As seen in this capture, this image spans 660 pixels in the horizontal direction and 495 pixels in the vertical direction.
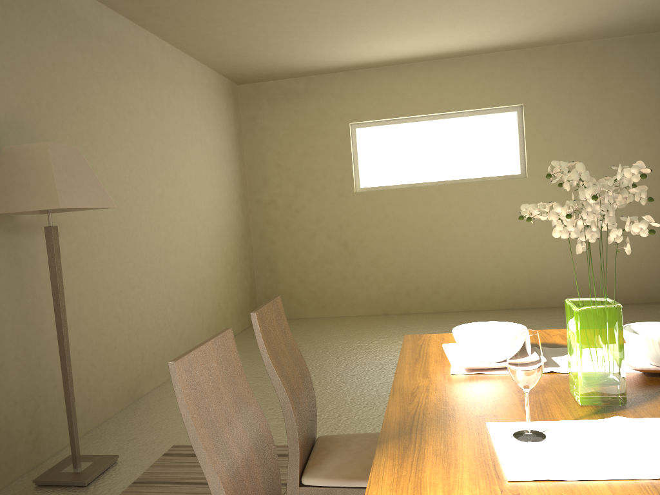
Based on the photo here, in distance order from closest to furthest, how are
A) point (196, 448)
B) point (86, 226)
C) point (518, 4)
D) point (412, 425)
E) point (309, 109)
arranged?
point (196, 448) → point (412, 425) → point (86, 226) → point (518, 4) → point (309, 109)

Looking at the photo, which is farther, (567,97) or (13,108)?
(567,97)

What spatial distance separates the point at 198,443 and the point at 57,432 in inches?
105

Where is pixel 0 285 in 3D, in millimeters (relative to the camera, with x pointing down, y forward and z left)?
(204, 3091, 1783)

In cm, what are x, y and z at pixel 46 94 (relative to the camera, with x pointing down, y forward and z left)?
(-95, 357, 177)

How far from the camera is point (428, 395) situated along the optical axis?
158 centimetres

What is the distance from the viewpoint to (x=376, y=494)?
3.48 feet

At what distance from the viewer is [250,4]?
4.51m

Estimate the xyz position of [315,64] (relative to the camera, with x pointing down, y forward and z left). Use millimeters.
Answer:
(-2072, 6459, 164)

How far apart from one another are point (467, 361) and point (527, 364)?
2.11ft

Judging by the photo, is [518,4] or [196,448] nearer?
[196,448]

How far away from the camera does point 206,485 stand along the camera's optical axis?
9.40ft

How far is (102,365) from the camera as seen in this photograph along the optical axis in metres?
3.95

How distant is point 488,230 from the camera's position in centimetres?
675

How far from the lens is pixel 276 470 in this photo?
1.58m

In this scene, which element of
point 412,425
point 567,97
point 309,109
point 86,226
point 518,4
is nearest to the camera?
point 412,425

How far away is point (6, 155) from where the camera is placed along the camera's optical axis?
2.91 meters

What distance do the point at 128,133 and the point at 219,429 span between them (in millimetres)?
3667

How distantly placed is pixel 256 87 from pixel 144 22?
8.16ft

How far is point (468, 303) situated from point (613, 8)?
3419 mm

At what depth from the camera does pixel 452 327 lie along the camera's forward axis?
6.04 meters

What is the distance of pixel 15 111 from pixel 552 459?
335cm
